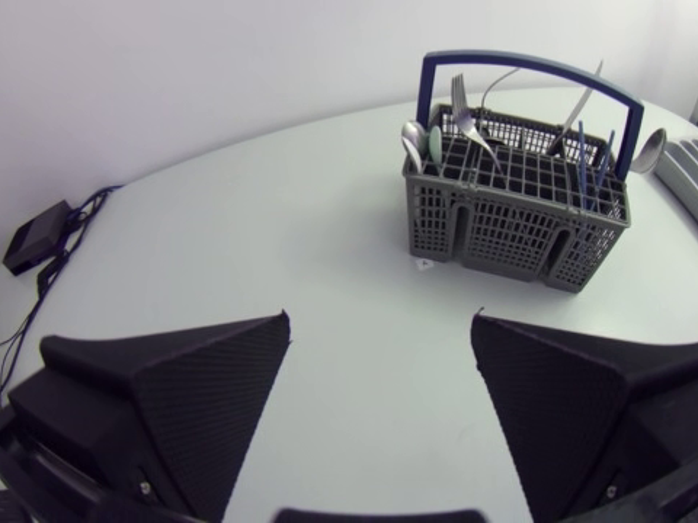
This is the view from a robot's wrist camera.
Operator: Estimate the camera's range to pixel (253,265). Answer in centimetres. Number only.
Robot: 40.1
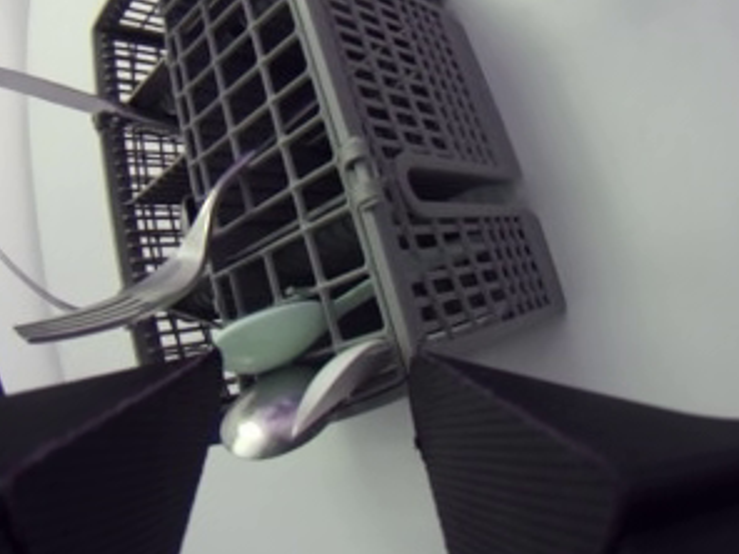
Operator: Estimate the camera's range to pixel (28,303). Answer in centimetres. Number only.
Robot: 64.4
